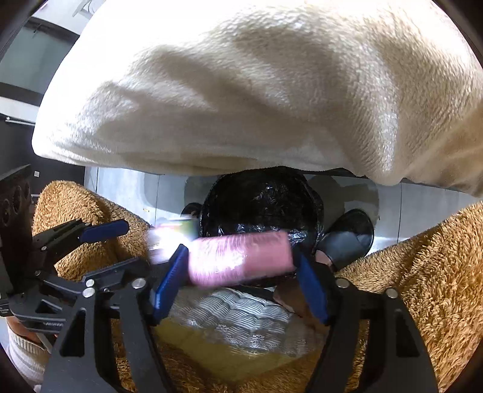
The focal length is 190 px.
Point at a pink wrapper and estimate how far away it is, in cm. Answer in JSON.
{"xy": [230, 259], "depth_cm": 9.3}
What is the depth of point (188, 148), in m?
0.126
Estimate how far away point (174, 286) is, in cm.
8.2
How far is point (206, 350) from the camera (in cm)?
18.6
